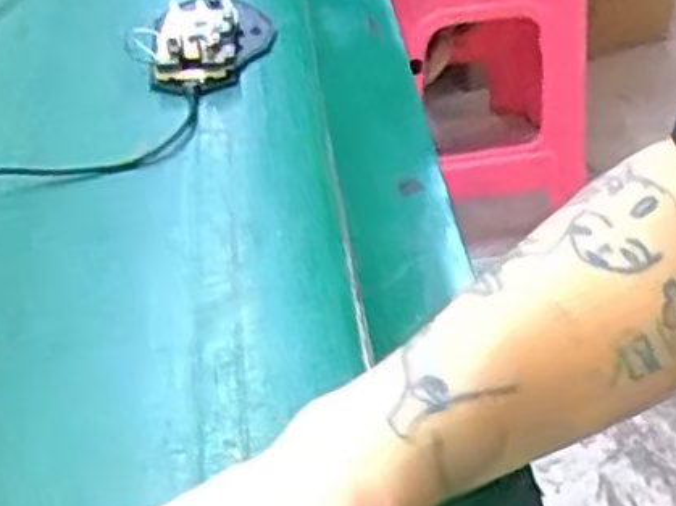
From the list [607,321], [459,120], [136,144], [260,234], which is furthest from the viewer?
[459,120]

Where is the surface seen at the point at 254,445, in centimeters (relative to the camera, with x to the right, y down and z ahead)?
(-3.3, 7.6, 38.7)

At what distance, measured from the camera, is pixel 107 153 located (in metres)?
0.533

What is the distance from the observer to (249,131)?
549mm

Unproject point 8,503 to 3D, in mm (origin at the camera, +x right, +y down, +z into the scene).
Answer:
(-123, 94, 369)

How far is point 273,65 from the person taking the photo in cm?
60.4

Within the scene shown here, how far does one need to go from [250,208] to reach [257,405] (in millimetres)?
129

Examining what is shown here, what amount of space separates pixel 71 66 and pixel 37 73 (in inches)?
0.77

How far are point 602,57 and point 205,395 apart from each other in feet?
5.585

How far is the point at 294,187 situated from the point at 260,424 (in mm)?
155

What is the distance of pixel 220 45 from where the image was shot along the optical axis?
594 millimetres

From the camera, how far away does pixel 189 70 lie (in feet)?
1.919

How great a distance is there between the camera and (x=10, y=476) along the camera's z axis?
0.378m

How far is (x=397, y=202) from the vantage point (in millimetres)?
505

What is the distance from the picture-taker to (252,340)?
43.0 cm

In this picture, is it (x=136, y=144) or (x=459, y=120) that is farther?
(x=459, y=120)

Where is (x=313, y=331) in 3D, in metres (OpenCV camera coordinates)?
(-0.011, 0.034, 0.433)

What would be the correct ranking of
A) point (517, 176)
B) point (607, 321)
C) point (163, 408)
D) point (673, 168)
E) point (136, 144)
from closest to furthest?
point (607, 321)
point (673, 168)
point (163, 408)
point (136, 144)
point (517, 176)

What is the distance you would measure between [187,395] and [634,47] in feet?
5.966

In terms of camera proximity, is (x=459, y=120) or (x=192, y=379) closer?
(x=192, y=379)

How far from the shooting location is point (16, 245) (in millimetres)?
485

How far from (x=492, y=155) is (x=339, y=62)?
0.921m

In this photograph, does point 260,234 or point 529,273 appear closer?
point 529,273
